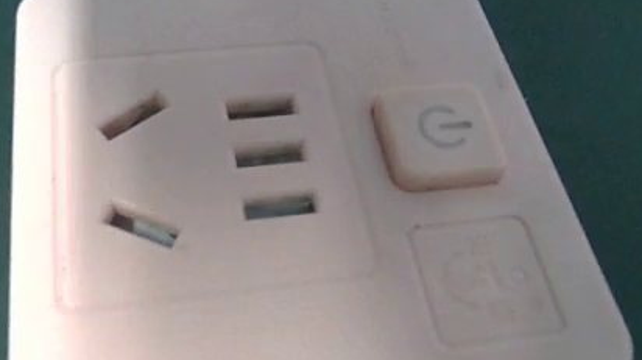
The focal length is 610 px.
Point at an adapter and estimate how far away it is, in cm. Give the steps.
Pixel: (299, 243)
Endpoints: (12, 253), (577, 220)
Size in the image = sqrt((577 - 12)**2 + (253 - 220)**2) = 566 px
Actual size ~ 5.7 cm
Depth = focal length * actual size / size in the image = 610 * 5.7 / 566 = 6.1 cm
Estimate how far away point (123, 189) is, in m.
0.061
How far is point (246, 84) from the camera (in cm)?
6.8
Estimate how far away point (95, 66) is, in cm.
6.8
